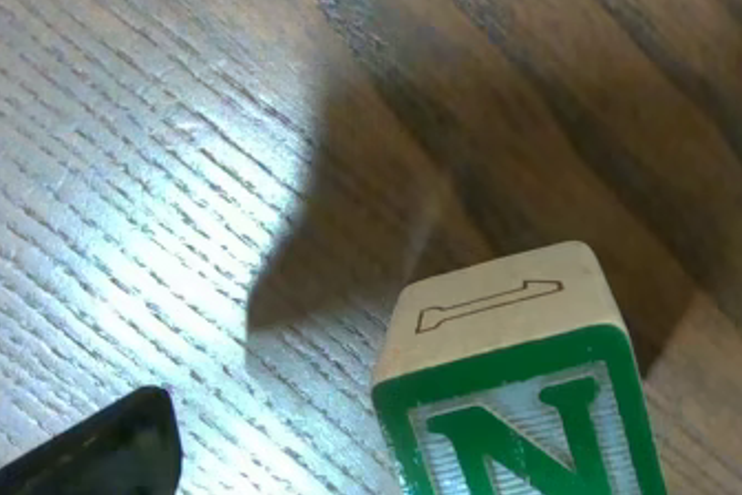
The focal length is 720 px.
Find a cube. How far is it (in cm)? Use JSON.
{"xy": [506, 387], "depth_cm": 7.9}
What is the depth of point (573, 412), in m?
0.079
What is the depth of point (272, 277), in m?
0.109
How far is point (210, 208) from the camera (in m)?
0.107
